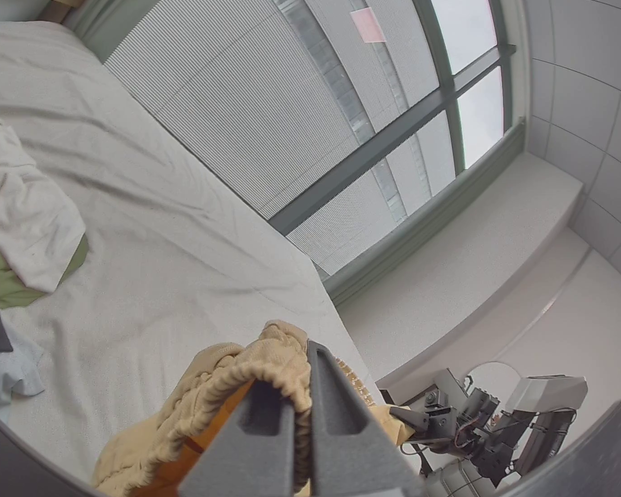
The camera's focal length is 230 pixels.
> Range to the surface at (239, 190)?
1309 mm
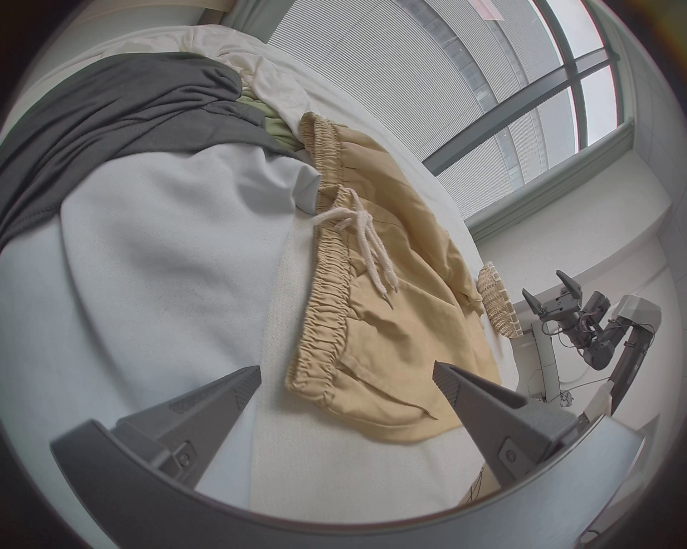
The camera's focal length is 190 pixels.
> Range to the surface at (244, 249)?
99 mm
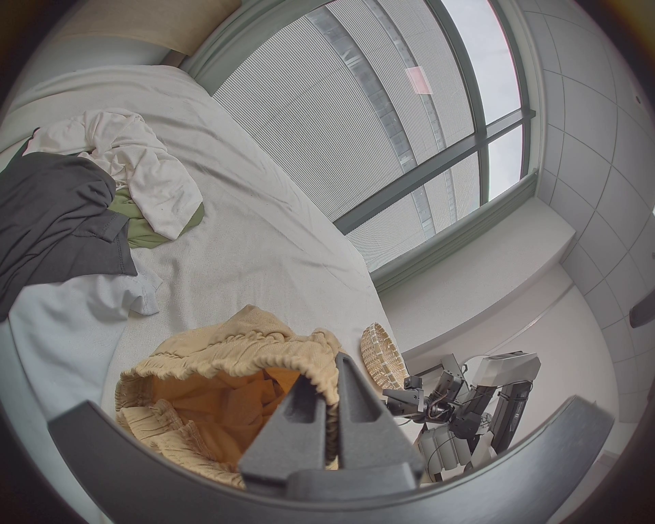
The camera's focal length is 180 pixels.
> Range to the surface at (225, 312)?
257 mm
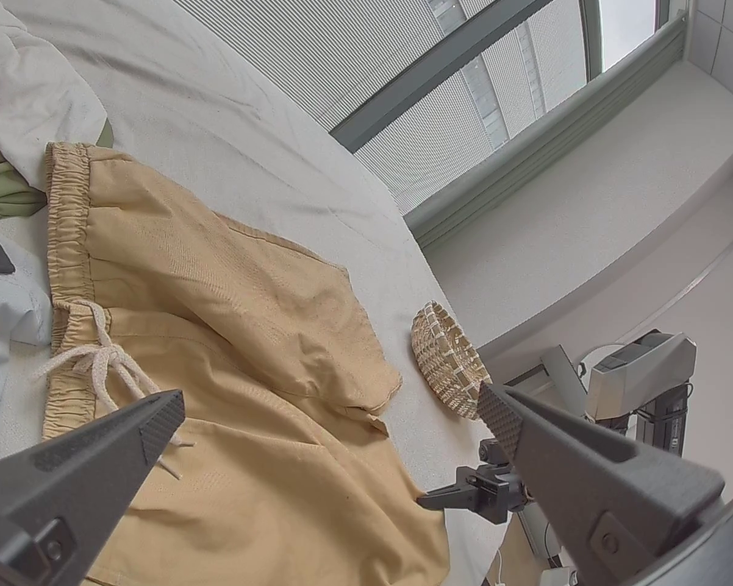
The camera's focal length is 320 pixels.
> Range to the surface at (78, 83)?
184 mm
